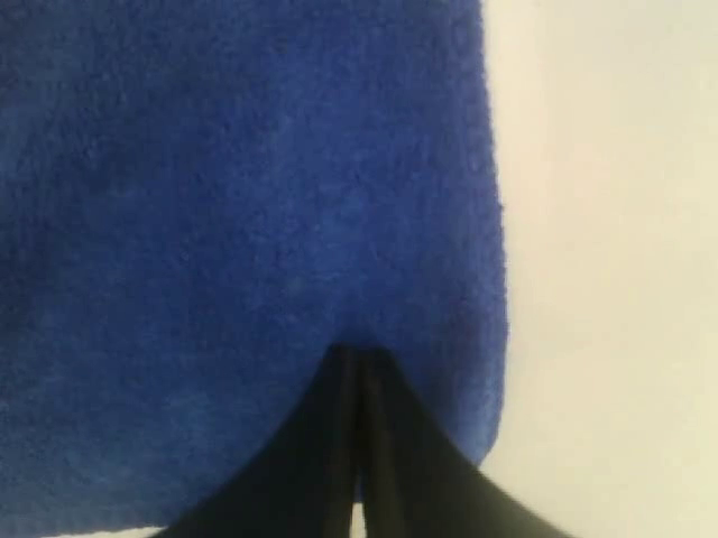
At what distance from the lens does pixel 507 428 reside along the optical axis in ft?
0.41

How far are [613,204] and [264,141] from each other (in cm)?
6.9

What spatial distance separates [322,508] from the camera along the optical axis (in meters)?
0.06

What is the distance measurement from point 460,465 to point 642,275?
6.3cm

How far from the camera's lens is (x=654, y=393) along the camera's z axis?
122 millimetres

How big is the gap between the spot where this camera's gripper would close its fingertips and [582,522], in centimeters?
6.5

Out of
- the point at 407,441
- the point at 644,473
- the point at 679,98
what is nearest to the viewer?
the point at 407,441

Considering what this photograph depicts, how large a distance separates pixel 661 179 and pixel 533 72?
0.03 metres

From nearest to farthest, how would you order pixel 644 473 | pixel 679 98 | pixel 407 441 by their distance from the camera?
1. pixel 407 441
2. pixel 679 98
3. pixel 644 473

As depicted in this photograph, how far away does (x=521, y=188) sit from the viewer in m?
0.11

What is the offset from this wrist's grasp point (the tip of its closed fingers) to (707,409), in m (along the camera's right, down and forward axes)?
(0.078, 0.004, 0.003)

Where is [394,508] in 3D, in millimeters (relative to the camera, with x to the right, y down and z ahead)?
(4, 30, 64)

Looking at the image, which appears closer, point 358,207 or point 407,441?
point 407,441

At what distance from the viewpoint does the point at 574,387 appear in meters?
0.12

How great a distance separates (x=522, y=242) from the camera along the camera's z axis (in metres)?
0.11

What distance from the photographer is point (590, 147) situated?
105 millimetres

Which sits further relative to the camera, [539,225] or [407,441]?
[539,225]

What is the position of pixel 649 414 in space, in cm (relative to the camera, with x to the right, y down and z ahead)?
(6.4, 3.7, 12.3)

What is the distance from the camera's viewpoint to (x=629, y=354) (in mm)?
119

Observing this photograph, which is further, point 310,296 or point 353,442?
point 310,296

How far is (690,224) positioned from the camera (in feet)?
0.36

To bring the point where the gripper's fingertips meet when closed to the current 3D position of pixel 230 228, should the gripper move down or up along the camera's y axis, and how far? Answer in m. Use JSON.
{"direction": "up", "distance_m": 0.035}

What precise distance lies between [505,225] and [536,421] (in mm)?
47

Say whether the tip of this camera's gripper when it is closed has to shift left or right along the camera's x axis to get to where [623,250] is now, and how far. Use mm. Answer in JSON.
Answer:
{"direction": "right", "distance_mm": 54}

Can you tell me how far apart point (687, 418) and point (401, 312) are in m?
0.07

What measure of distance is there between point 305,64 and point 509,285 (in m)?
0.06

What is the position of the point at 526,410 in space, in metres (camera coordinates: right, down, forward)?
(0.037, 0.037, 0.123)
